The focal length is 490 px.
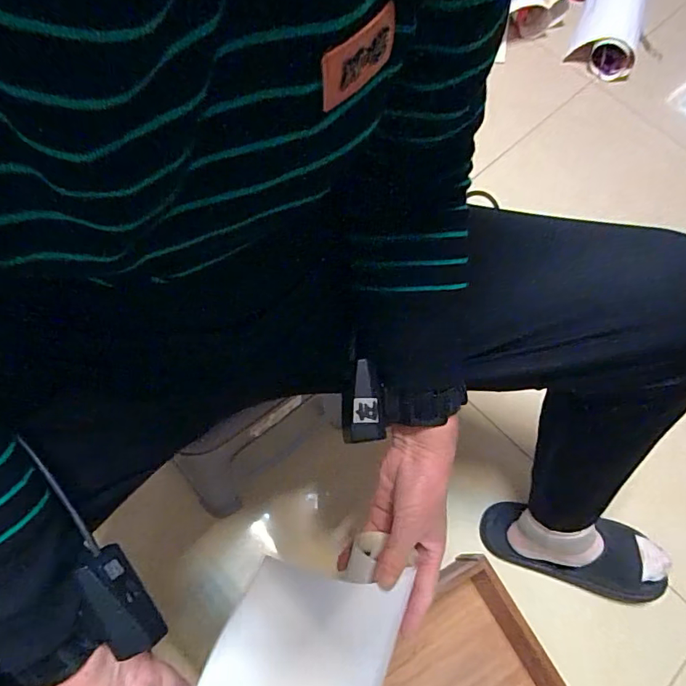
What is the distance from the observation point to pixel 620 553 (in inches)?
26.88

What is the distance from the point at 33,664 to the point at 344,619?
0.21m

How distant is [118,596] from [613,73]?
143.1 cm

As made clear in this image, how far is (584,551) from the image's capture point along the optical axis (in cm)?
67.6

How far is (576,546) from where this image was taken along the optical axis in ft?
2.23

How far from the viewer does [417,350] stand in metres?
0.41

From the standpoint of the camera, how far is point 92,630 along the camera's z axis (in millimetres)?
293

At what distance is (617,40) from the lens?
1.20 metres

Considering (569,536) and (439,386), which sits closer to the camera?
(439,386)

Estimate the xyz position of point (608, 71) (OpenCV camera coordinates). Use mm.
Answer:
(615, -617, 1227)

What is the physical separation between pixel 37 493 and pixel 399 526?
26.3cm

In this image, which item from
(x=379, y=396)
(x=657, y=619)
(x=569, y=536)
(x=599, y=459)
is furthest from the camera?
(x=657, y=619)

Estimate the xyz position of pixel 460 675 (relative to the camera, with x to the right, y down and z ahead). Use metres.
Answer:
(0.168, 0.475, 0.648)

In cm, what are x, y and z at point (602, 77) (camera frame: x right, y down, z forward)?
(61.1, -61.3, 124.6)

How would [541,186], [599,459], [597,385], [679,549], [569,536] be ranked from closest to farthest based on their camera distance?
[597,385] < [599,459] < [569,536] < [679,549] < [541,186]

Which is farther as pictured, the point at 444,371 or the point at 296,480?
the point at 296,480

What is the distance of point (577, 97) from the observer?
1287mm

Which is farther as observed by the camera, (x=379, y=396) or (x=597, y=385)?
(x=597, y=385)

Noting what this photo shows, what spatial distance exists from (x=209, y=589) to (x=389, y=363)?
50.6 cm

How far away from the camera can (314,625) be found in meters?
0.35

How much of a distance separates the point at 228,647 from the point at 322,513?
433 mm

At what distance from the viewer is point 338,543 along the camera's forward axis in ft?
2.48

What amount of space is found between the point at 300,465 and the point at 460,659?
37.2 cm
